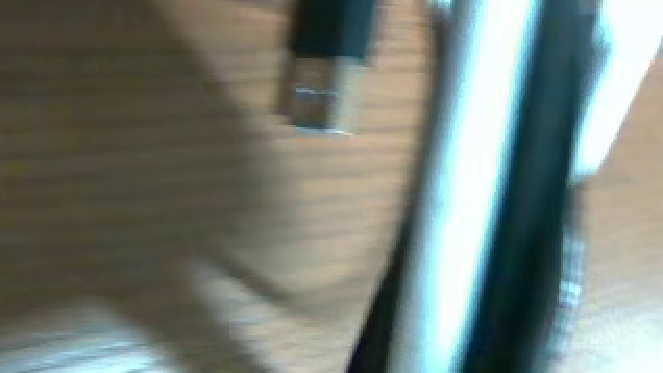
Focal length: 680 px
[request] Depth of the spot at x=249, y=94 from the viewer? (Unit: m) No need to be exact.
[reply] About 0.12 meters.
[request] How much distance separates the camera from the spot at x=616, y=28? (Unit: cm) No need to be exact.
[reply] About 17 centimeters.
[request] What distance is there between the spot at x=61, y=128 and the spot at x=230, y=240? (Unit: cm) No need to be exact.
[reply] About 3 centimeters.
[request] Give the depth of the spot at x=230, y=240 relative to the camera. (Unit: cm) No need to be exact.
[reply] About 12 centimeters.
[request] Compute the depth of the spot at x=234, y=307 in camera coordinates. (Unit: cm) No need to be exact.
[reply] About 12 centimeters.
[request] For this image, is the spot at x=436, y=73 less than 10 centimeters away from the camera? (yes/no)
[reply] No.
